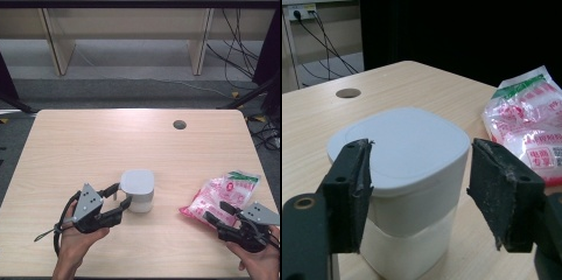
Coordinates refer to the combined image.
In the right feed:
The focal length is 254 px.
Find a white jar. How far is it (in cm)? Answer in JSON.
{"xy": [399, 175], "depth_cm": 13.8}
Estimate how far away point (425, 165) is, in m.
0.145
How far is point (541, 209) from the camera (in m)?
0.072
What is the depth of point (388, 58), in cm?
145.1
